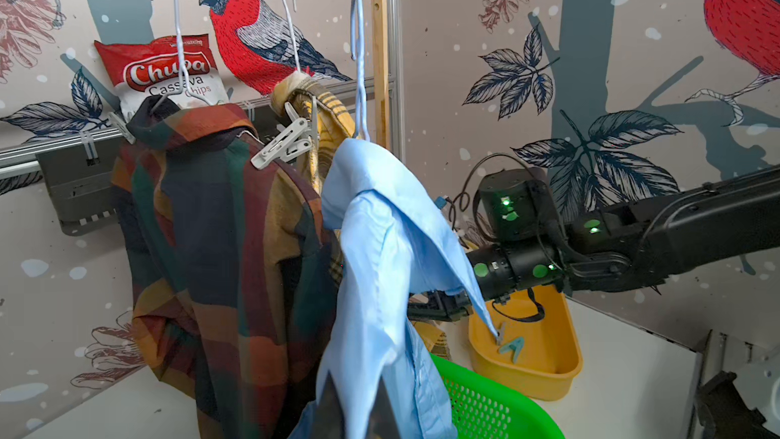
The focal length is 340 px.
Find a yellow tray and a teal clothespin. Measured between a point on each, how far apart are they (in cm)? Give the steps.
Yellow tray: at (554, 357), depth ≈ 58.8 cm
Teal clothespin: at (516, 342), depth ≈ 62.0 cm
Difference in the image plane ≈ 5.0 cm
Depth difference = 62.0 - 58.8 = 3.2 cm
Total distance = sqrt(difference in the image plane^2 + depth difference^2) = sqrt(5.0^2 + 3.2^2) = 5.9 cm
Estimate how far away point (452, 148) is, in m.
0.918
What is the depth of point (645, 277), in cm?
30.6
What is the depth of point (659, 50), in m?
0.566
